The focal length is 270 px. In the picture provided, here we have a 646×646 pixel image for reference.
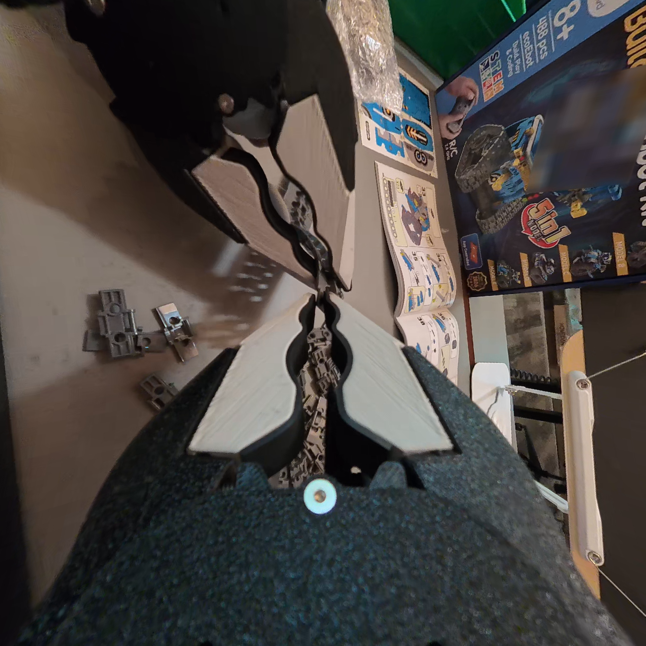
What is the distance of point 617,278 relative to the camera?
1.011ft

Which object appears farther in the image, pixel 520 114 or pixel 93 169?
pixel 520 114

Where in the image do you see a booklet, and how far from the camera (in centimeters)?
(423, 244), 35.6 centimeters

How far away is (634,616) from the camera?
29.2 centimetres

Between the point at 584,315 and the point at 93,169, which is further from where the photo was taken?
the point at 584,315

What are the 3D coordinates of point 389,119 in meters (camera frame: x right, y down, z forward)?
(0.084, -0.256, 0.341)

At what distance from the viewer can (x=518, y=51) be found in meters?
0.329

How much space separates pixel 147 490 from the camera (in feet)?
0.184

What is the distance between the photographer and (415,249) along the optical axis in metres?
0.342

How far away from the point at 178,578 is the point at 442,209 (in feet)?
1.560

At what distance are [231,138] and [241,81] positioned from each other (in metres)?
0.040

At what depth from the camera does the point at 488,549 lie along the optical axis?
45 mm

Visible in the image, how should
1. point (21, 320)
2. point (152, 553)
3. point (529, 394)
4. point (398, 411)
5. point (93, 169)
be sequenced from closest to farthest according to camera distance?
1. point (152, 553)
2. point (398, 411)
3. point (21, 320)
4. point (93, 169)
5. point (529, 394)

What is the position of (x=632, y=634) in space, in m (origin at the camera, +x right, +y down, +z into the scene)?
(0.333, 0.335, 0.292)

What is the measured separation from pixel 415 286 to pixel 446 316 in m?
0.096

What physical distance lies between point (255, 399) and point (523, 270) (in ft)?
1.433

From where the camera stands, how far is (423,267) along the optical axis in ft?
1.112

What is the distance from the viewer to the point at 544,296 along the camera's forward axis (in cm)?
314.6
